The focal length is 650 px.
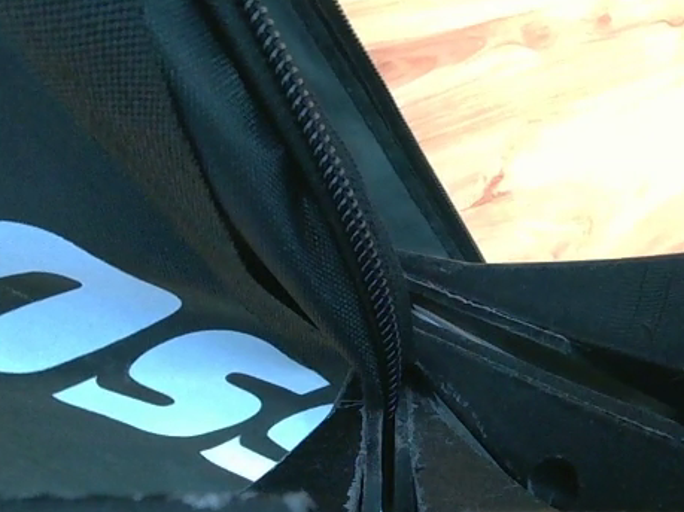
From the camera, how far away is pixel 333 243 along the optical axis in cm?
10.2

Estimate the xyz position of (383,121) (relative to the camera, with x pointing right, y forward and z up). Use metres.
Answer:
(0.016, 0.242, 0.050)

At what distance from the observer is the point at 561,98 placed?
0.30 metres

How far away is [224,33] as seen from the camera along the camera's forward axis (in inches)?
3.41

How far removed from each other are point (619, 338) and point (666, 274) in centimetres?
1.0

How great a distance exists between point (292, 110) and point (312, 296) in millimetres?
31

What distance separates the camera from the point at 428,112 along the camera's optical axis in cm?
26.5

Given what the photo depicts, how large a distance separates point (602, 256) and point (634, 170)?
0.05m

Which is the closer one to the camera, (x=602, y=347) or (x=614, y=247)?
(x=602, y=347)

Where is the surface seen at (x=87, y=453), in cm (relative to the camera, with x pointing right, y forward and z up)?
(-8.4, 21.7, -6.6)

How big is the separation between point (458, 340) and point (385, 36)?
17.4cm

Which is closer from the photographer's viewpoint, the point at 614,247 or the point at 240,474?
the point at 240,474

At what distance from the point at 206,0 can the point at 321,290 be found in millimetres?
45

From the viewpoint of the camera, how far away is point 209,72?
9.2 centimetres

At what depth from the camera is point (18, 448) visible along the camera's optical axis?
20.5 cm

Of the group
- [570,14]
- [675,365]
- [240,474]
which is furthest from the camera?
[570,14]

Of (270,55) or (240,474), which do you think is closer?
(270,55)

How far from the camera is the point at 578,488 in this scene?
80 mm

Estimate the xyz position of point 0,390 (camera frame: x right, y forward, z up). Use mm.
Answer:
(-99, 193, -40)

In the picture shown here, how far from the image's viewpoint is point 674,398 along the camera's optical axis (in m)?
0.07

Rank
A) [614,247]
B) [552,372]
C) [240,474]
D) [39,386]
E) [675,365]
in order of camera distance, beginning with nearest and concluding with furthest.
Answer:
[675,365]
[552,372]
[39,386]
[240,474]
[614,247]

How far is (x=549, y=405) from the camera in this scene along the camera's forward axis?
0.287 ft

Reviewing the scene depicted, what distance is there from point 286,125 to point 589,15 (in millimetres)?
269
